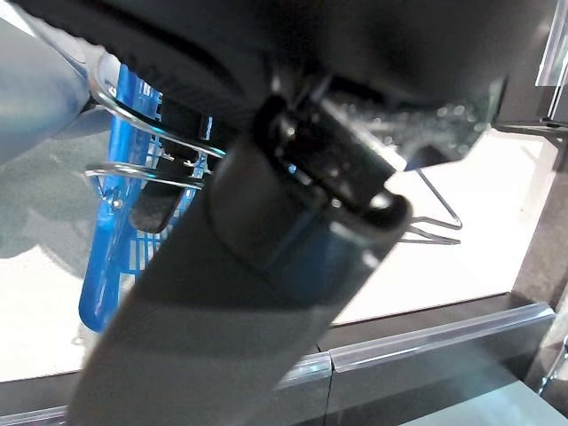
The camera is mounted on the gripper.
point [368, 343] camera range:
70.3cm
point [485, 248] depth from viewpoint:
88.0cm
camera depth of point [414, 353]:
70.2cm
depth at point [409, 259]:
79.0cm
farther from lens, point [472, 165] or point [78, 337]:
point [472, 165]
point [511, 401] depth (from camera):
89.0cm
